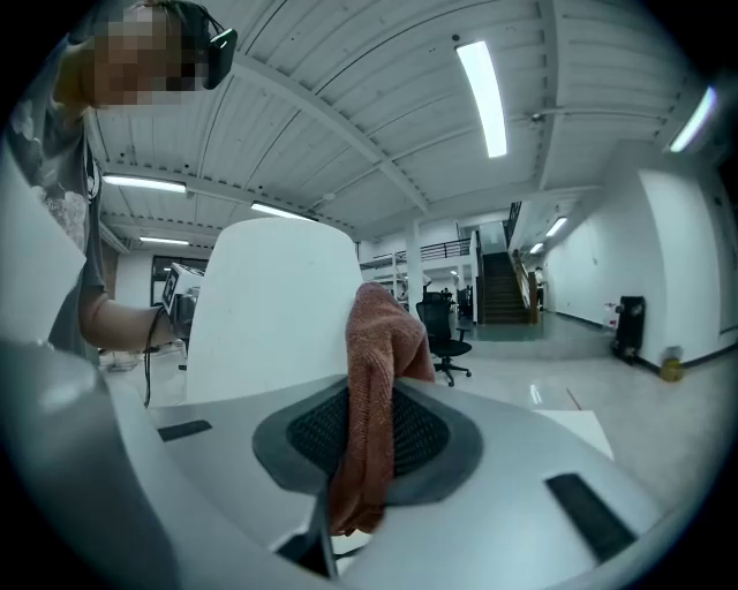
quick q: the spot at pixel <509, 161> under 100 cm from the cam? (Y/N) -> N.
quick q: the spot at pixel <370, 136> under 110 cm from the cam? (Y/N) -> N.
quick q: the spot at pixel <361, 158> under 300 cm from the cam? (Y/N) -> Y.
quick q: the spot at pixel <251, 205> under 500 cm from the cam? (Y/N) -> Y.
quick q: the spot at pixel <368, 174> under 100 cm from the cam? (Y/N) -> N.
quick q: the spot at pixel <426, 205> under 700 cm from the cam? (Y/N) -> Y.
